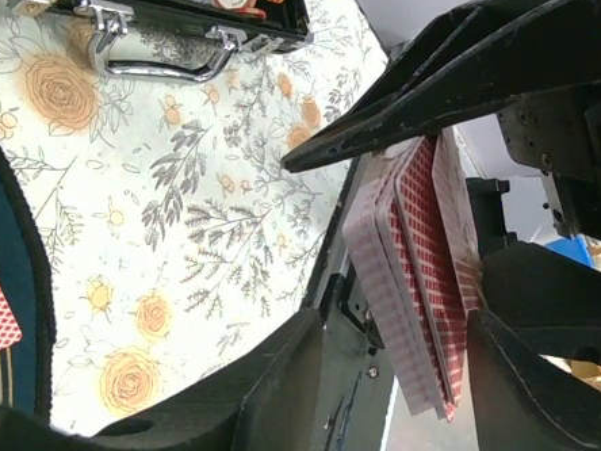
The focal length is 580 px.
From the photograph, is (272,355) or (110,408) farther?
(110,408)

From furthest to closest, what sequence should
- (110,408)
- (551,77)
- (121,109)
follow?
1. (121,109)
2. (110,408)
3. (551,77)

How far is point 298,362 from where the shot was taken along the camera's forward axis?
4.38 inches

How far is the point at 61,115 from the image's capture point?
0.362m

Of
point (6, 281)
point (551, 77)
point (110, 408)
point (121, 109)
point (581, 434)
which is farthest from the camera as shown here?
point (121, 109)

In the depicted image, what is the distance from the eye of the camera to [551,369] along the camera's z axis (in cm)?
9.3

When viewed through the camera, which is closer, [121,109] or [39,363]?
[39,363]

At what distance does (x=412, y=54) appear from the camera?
0.192 meters

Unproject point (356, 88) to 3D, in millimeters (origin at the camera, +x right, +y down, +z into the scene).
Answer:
(63, -148, 633)

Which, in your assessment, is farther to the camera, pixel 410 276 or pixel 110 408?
pixel 110 408

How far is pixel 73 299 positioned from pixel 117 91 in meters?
0.135

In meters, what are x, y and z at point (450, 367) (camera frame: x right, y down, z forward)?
(0.039, 0.037, 0.146)

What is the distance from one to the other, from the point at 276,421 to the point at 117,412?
0.284 metres

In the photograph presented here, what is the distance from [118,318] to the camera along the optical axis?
363mm

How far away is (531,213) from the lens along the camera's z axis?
495 millimetres

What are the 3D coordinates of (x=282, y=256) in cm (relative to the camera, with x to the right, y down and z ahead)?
(-1.3, 2.6, 48.8)

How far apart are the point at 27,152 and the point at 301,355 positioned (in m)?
0.276

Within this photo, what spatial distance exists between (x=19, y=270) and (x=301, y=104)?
0.987ft

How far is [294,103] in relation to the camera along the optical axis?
1.769 ft

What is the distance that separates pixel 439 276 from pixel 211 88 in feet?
1.135

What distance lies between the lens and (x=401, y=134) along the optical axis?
0.163m

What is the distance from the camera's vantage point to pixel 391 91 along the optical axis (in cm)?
18.9

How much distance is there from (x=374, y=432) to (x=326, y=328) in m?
0.115
